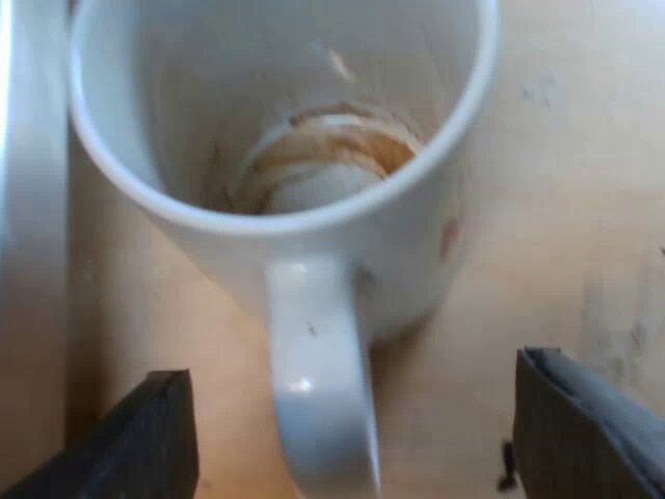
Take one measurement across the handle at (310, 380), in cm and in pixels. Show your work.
Real span ≈ 1.8 cm
Edges: (272, 385), (368, 374)
Span in pixels = √((368 - 272)² + (385 - 374)²) = 97 px
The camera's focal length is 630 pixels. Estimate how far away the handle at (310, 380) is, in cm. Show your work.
Depth = focal length × real span / span in pixels = 630 × 1.8 / 97 = 11.7 cm
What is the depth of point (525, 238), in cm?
19.9
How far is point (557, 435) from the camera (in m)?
0.099
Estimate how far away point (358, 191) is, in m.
0.210
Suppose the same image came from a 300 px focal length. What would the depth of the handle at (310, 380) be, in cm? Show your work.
Depth = focal length × real span / span in pixels = 300 × 1.8 / 97 = 5.6 cm
